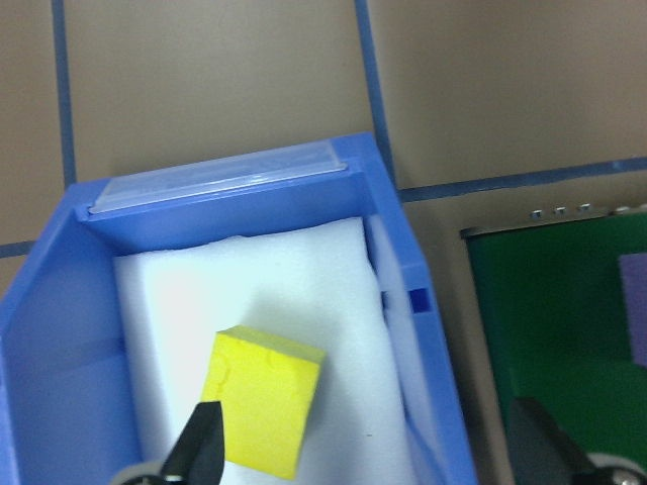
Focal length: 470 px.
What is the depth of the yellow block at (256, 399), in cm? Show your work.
Actual size ≈ 5.7 cm
Opposite edges: (204, 387), (308, 412)
Apparent size = √((308 − 204)² + (412 − 387)²) = 107 px
Depth = focal length × actual size / apparent size = 470 × 5.7 / 107 = 25.0 cm
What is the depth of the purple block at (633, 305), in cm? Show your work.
Actual size ≈ 6.0 cm
Opposite edges: (633, 254), (633, 361)
Apparent size = 361 − 254 = 107 px
Depth = focal length × actual size / apparent size = 470 × 6.0 / 107 = 26.4 cm
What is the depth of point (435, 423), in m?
0.196
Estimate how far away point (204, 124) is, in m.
0.354
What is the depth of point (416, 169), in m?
0.344
